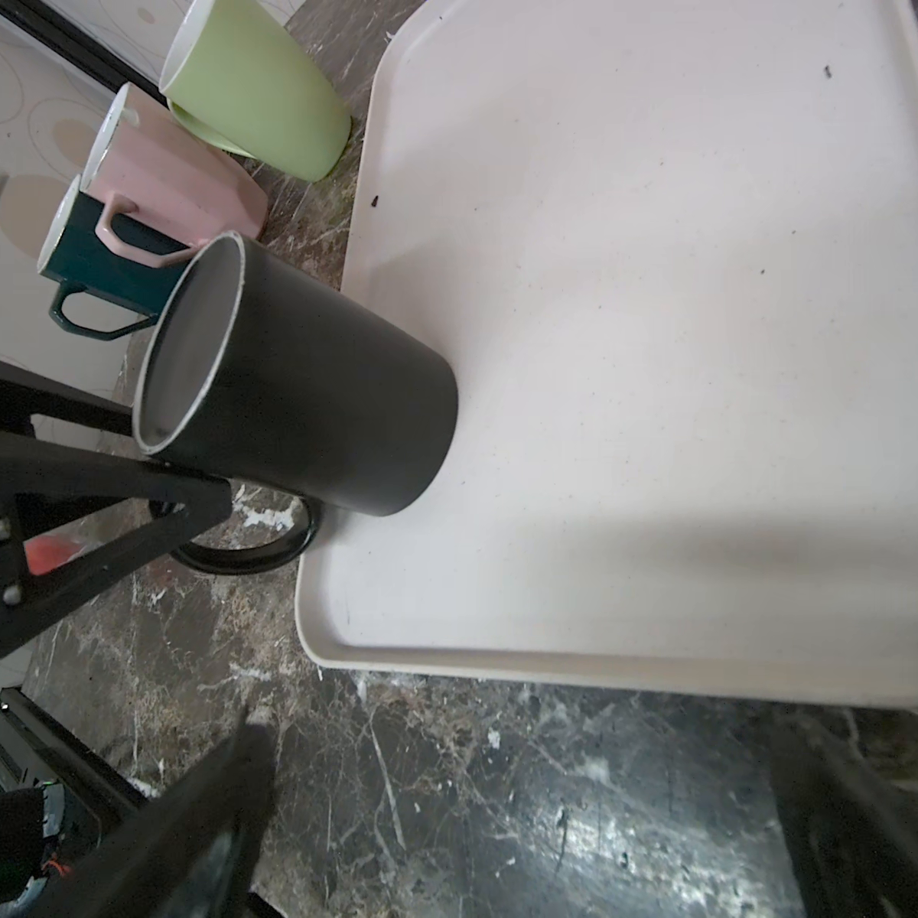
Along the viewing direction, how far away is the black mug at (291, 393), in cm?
About 17.6 cm.
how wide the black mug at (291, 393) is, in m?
Probably around 0.073 m.
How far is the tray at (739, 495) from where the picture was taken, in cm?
14.8 cm from the camera.
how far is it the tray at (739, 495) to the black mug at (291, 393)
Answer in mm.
They're about 148 mm apart.
